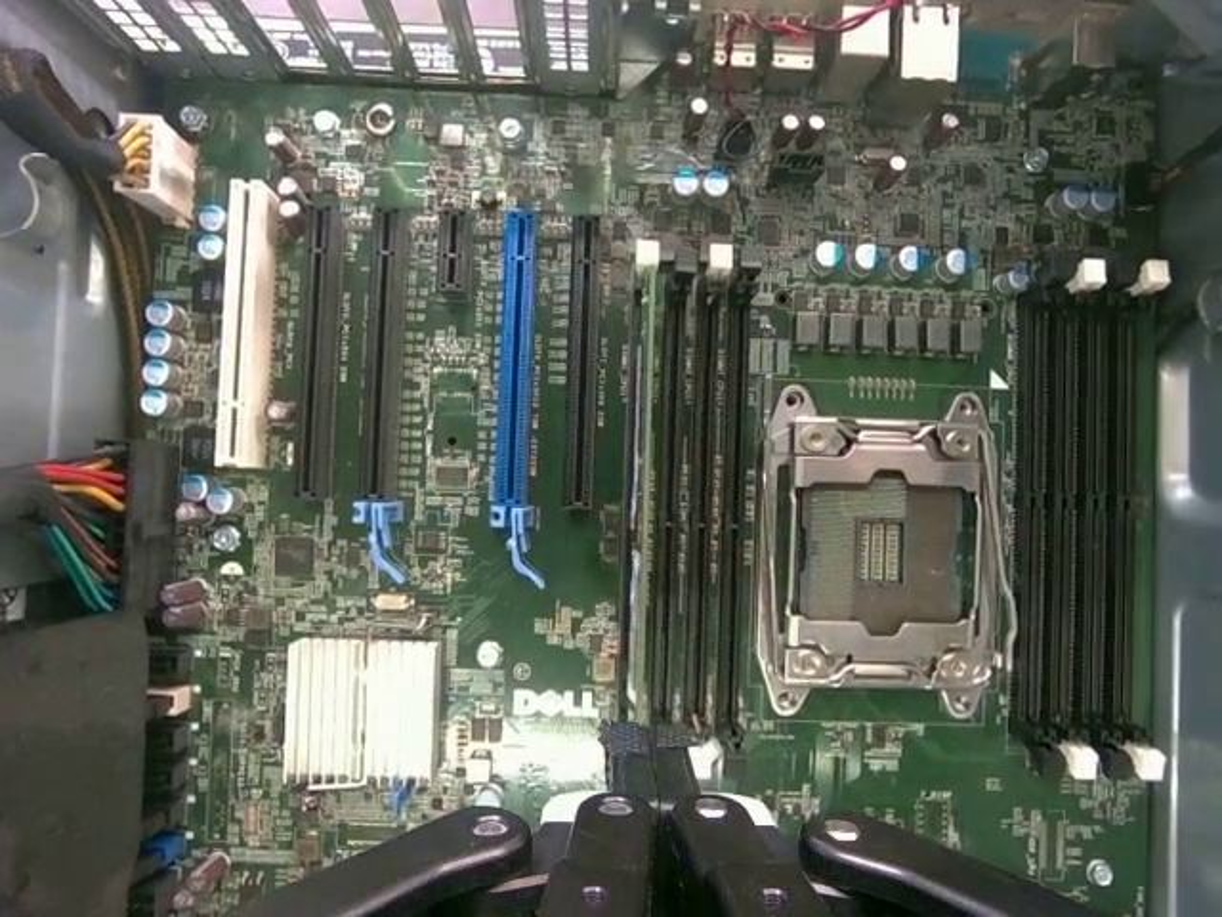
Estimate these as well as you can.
<question>What camera-frame translation would place the open processor socket located at x=879, y=543 exactly where the finned heatsink located at x=361, y=713 is (left/right, up/down, forward/back)?</question>
<answer>Left 16.0 cm / down 5.0 cm / back 1.3 cm.</answer>
<question>Is the finned heatsink wider than a width of 2 cm?</question>
<answer>Yes.</answer>
